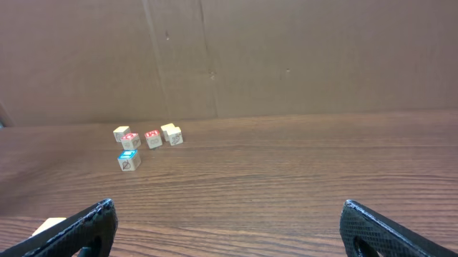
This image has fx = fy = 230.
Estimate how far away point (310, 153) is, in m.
0.45
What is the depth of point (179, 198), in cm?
37.5
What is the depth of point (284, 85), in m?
0.58
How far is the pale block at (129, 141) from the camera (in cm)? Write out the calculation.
Actual size ≈ 4.2 cm
Endpoints: (121, 141), (140, 141)
Apparent size = 140 - 121 = 19 px
Depth = focal length * actual size / apparent size = 230 * 4.2 / 19 = 50.8 cm
